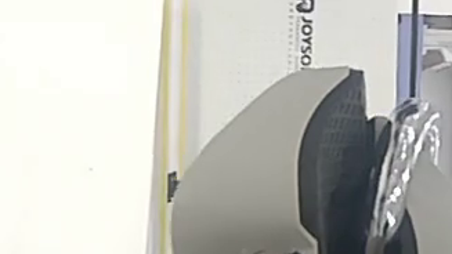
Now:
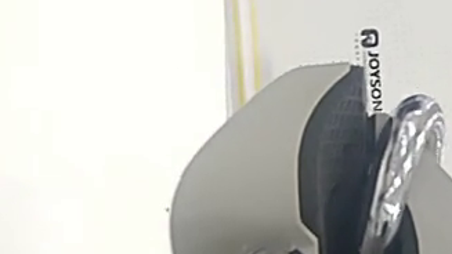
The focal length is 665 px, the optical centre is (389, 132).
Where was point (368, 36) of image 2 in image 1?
[303, 1]
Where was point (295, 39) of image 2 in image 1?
out of view
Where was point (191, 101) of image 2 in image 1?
[126, 57]
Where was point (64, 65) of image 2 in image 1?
[0, 11]
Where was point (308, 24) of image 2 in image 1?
out of view
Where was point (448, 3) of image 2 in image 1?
out of view
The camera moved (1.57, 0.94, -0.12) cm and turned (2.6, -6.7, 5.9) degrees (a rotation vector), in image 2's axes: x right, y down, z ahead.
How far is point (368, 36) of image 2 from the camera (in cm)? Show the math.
In image 1: (303, 1)
Lens distortion: small
Corrected for the turn = (303, 1) rotated by (-2.6, 6.7, -5.9) degrees = (370, 39)
Disparity in y = 39 - 36 = 3 px, too small to triangulate
Depth by eye ≈ 318.3 cm
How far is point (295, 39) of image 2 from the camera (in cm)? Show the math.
In image 1: out of view, so can't triangulate
Depth by eye ≈ 326.6 cm
